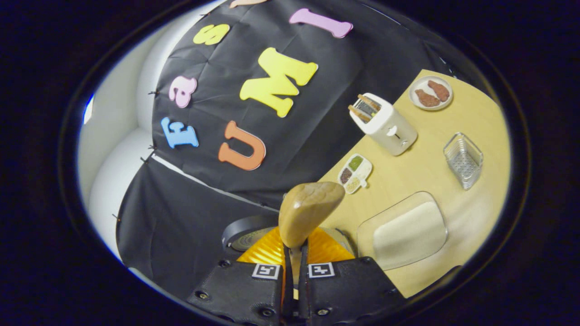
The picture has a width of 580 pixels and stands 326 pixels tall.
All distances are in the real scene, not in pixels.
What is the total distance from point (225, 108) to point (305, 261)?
87.5 centimetres

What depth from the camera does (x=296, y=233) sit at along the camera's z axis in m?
0.09

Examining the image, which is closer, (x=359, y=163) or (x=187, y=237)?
(x=359, y=163)

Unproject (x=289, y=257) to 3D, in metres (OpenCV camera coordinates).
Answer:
(-0.002, 0.073, 0.082)

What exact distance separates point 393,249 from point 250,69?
3.280 feet

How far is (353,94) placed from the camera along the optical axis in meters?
0.58

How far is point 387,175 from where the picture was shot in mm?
421

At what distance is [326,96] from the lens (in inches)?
24.49

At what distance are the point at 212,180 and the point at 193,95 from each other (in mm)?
727

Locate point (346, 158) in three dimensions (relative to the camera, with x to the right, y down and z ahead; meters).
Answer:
(0.275, -0.039, 0.705)

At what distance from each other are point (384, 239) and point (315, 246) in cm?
37.2

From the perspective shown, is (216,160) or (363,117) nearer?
(363,117)

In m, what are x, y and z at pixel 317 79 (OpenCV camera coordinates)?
(0.119, -0.463, 0.571)

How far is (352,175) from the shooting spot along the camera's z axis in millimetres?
583

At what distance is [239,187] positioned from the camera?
3.432ft

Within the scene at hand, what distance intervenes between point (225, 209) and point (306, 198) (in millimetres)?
1042

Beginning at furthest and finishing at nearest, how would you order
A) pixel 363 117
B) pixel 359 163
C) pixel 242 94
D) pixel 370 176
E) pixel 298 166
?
pixel 298 166 > pixel 242 94 > pixel 359 163 > pixel 370 176 > pixel 363 117

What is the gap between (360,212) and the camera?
18.35 inches

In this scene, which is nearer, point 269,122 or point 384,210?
point 384,210

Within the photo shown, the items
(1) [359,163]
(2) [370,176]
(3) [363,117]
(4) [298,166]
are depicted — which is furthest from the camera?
(4) [298,166]

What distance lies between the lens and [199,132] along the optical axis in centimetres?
80.6

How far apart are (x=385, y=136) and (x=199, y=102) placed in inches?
38.12

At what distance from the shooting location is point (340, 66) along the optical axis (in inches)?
19.66
